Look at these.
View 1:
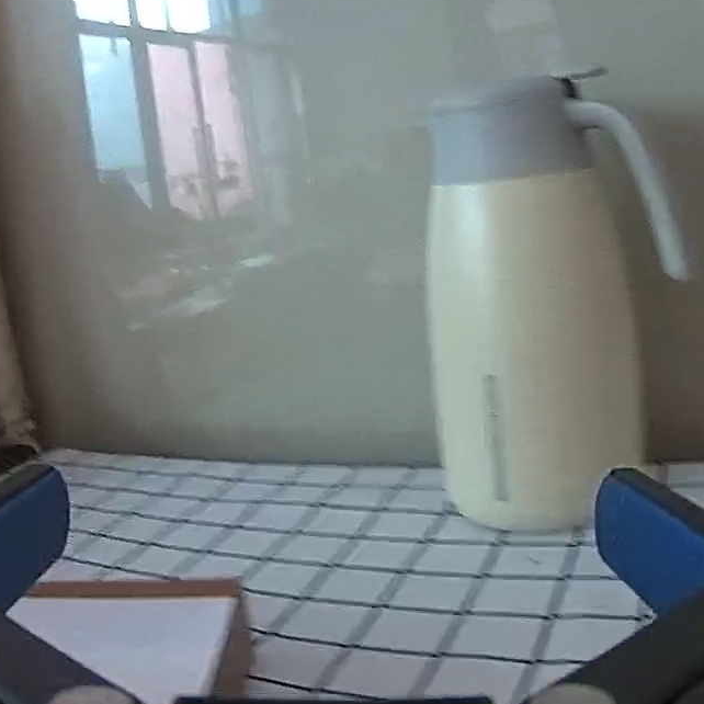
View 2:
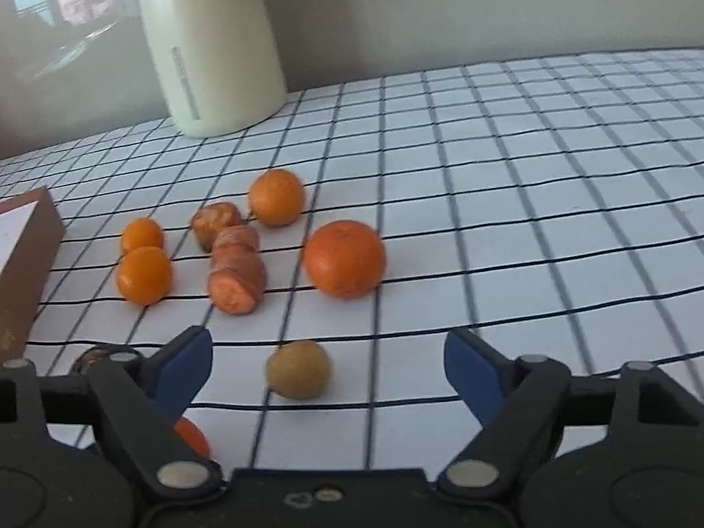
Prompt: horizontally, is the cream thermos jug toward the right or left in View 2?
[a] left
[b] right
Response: a

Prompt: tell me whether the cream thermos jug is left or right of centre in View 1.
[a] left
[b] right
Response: b

